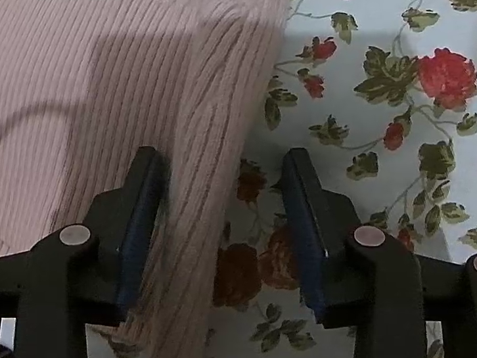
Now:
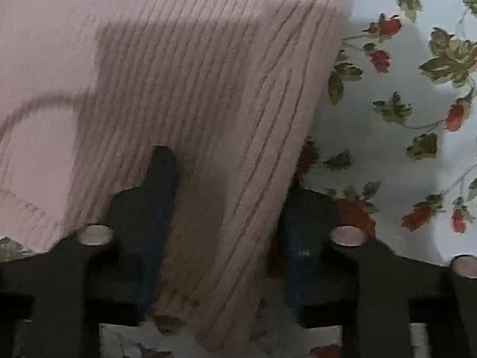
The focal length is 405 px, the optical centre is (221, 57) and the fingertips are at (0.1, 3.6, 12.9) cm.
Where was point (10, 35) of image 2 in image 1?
out of view
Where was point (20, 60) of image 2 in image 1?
out of view
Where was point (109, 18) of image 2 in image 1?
[56, 59]
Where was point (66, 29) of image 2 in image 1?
[19, 71]
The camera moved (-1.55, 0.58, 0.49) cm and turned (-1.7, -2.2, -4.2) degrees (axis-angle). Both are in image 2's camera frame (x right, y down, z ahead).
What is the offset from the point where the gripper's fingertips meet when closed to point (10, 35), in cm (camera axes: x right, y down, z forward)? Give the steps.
Match in image 1: out of view, so can't triangulate
Depth by eye ≈ 14.2 cm
Right of the camera ≈ -8.2 cm
Down from the camera ≈ -0.9 cm
From the fingertips = (right, down, depth) - fingertips = (-8.2, -0.9, 14.2) - (0.1, 3.6, 12.9) = (-8.3, -4.5, 1.3) cm
Between the fingers? no
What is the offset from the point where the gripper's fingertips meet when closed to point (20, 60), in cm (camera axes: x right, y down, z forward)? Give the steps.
Match in image 1: out of view, so can't triangulate
Depth by eye ≈ 13.6 cm
Right of the camera ≈ -7.4 cm
Down from the camera ≈ 0.1 cm
From the fingertips = (right, down, depth) - fingertips = (-7.4, 0.1, 13.6) - (0.1, 3.6, 12.9) = (-7.5, -3.5, 0.7) cm
Between the fingers? no
